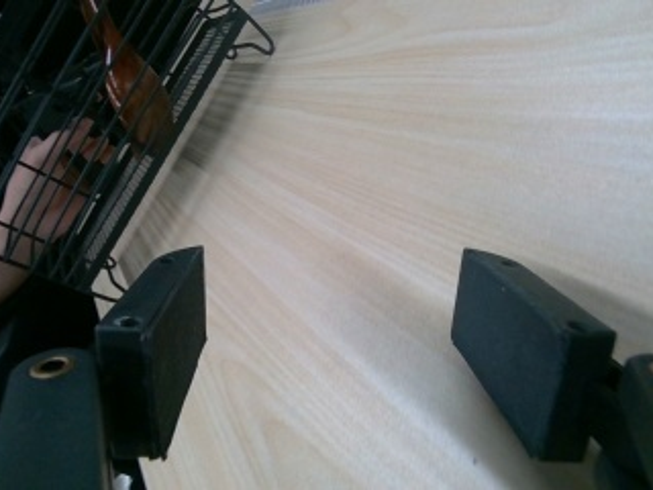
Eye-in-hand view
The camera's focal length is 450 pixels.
Give me the range from the camera to point (639, 366). Round it. Answer: 6 centimetres.
From the camera's point of view, is point (43, 425) more than 9 centimetres away? Return a boolean. Answer: False
What is the distance between the camera and point (352, 213)? Round it. Answer: 17 centimetres.
I'm trying to figure out if point (84, 282) or point (439, 366) is closer to the camera. Which? Answer: Point (439, 366).
Which is nearer to us in this shot, point (264, 192) or point (141, 256)? Answer: Point (264, 192).
What's the distance between point (43, 425) and point (352, 213)? Round it. Answer: 13 centimetres.
Find the distance between point (84, 282) and point (141, 256). Round it. Answer: 5 centimetres.
dist point (439, 366) to point (264, 192)? Round it. Answer: 13 centimetres.
